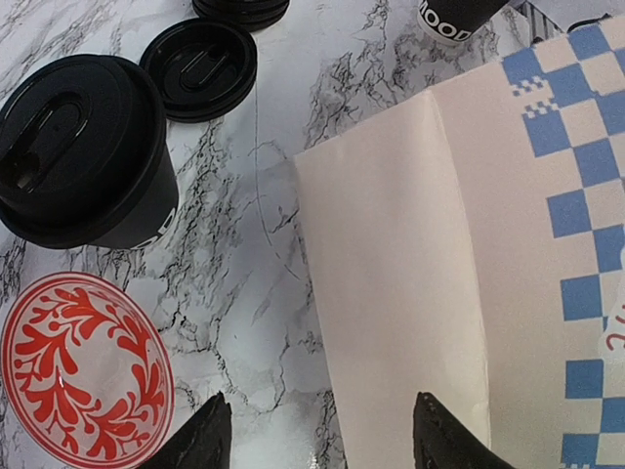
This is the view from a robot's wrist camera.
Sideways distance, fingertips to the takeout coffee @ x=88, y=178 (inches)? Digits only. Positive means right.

-3.2

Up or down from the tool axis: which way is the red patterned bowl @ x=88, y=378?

down

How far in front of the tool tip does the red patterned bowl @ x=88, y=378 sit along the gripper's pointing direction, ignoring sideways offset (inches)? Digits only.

2.1

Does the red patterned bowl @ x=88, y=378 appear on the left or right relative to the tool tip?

left

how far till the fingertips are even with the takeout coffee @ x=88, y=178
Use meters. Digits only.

0.032

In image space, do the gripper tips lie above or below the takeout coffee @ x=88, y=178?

below

